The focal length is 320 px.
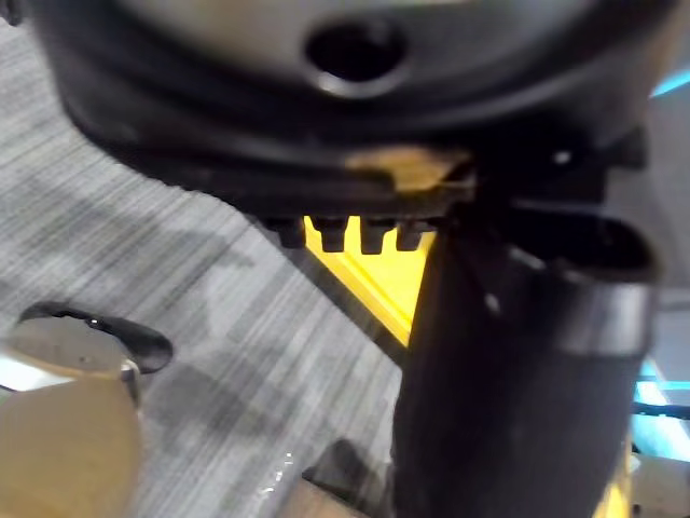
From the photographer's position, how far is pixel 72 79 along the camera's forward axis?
0.043 meters

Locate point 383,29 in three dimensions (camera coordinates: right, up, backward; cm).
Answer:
(0.3, 2.9, -3.9)

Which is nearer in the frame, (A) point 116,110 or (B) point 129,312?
(A) point 116,110

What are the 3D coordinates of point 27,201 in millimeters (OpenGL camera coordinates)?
(-488, 109, -465)

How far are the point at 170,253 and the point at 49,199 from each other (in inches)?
7.02

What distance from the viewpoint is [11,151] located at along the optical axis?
0.463 metres

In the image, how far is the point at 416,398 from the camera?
61mm

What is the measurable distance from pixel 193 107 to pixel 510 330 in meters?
0.054

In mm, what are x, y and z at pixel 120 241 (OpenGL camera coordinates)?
(-388, 56, -522)

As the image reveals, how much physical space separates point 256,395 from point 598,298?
65.0cm

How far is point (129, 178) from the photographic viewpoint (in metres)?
0.546

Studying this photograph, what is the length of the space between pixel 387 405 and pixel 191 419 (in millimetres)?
440

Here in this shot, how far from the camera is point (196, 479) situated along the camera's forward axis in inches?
20.85

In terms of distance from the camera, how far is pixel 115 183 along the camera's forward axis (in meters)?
0.532

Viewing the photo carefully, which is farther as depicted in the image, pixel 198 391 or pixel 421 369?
pixel 198 391

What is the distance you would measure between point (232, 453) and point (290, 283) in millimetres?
329

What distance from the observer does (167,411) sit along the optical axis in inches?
20.48

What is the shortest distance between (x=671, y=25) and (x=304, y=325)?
68.6 cm

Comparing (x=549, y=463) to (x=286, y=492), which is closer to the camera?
(x=549, y=463)

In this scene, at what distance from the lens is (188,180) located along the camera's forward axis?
2.12 inches

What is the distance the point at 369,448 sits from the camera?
74.3 cm

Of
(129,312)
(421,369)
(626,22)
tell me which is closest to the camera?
(626,22)

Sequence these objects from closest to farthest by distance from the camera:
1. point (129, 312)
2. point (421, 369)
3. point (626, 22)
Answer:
1. point (626, 22)
2. point (421, 369)
3. point (129, 312)
